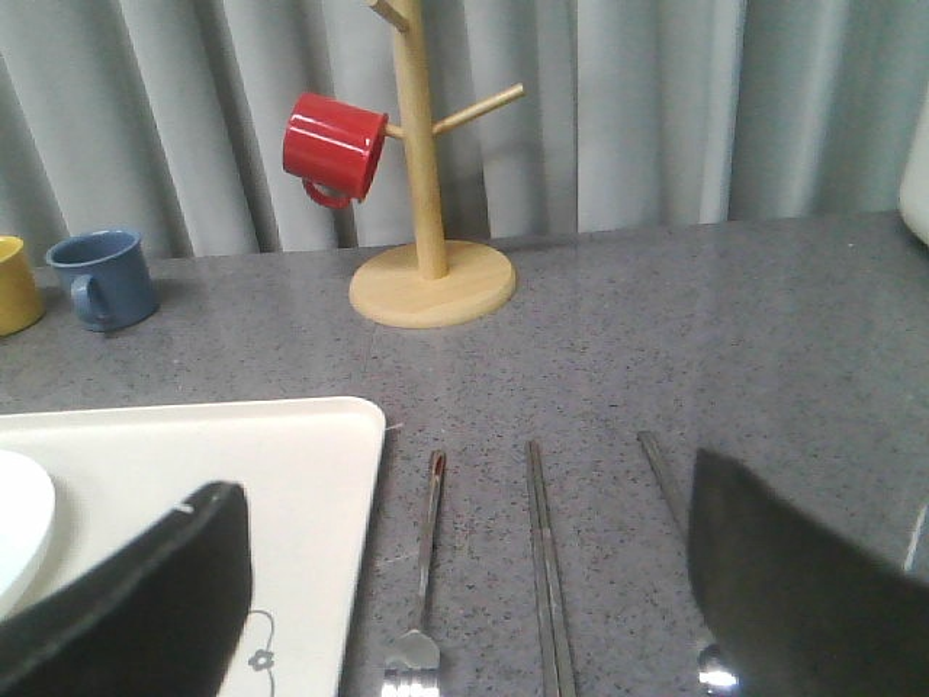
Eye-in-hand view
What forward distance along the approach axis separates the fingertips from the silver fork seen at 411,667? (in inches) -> 6.0 inches from the fingertips.
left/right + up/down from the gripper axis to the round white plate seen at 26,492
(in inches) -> You'd move 10.2 inches left and 6.6 inches down.
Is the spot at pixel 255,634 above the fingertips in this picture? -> No.
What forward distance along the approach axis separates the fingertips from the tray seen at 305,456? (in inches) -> 11.6 inches from the fingertips.
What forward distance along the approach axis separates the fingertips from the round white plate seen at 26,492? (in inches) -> 10.4 inches from the fingertips.
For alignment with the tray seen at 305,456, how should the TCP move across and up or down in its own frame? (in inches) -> Move 4.0 inches left and 6.3 inches down.
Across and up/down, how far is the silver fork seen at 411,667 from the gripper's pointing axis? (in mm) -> Go 26 millimeters left and 185 millimeters down.
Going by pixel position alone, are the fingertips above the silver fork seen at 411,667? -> Yes.
